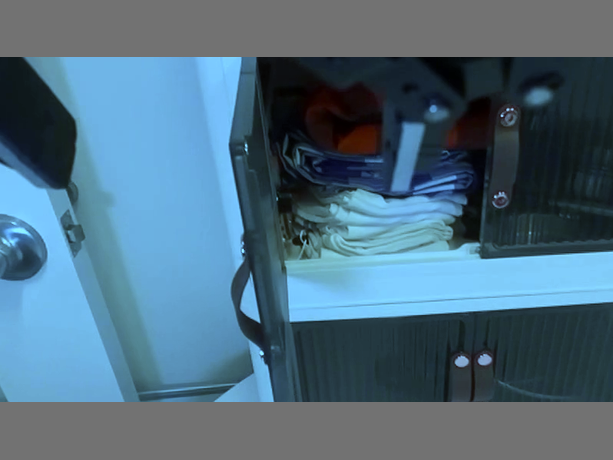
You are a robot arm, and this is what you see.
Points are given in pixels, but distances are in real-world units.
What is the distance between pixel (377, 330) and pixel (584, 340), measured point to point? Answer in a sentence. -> The vector from pixel (377, 330) to pixel (584, 340) has a length of 216 millimetres.
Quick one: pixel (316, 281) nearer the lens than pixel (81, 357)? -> Yes
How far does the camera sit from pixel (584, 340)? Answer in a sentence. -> Pixel (584, 340) is at a depth of 569 millimetres.
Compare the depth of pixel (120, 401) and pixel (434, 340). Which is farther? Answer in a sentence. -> Of the two, pixel (120, 401) and pixel (434, 340), the farther is pixel (120, 401).
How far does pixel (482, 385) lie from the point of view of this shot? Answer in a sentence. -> The distance between the lens and pixel (482, 385) is 596 millimetres.
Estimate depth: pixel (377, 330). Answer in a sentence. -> Pixel (377, 330) sits 566 millimetres from the camera.
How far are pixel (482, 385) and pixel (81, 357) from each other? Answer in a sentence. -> Going straight from pixel (482, 385) to pixel (81, 357) covers 543 millimetres.
